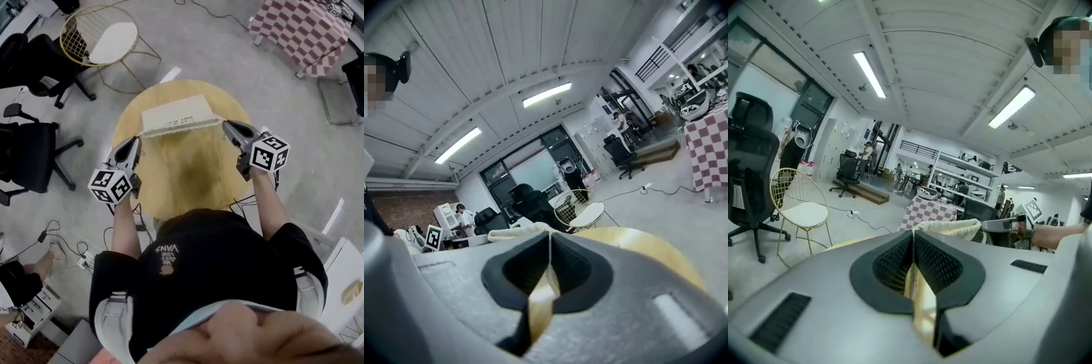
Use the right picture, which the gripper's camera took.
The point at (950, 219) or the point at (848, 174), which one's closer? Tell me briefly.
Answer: Closer: the point at (950, 219)
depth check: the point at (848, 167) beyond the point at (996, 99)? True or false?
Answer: True.
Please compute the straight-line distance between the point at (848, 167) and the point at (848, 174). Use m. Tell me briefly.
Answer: Best guess: 0.19 meters.
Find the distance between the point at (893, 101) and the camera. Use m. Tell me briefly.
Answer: Approximately 2.81 meters.
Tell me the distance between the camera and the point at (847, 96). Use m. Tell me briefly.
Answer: 2.70 meters, roughly.
